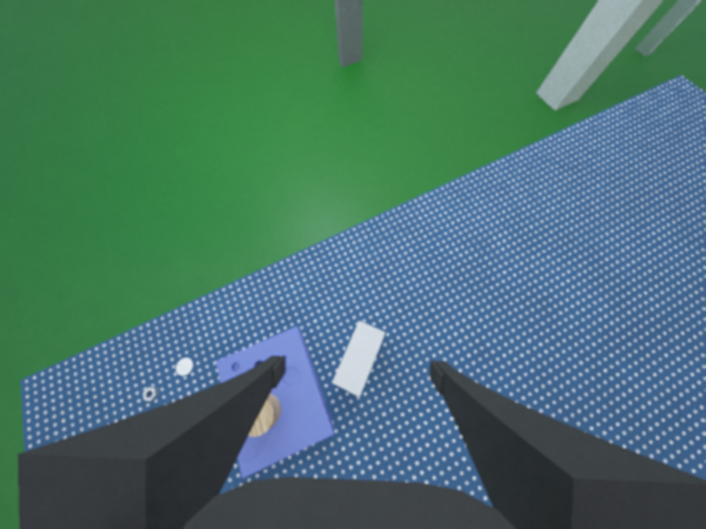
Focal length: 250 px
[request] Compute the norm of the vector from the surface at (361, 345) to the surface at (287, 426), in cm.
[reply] 12
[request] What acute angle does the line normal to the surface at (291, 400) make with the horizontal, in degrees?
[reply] 90
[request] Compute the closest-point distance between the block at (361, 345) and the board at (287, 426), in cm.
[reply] 2
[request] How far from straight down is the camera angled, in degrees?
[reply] 19
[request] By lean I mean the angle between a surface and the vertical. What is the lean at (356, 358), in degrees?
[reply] 90
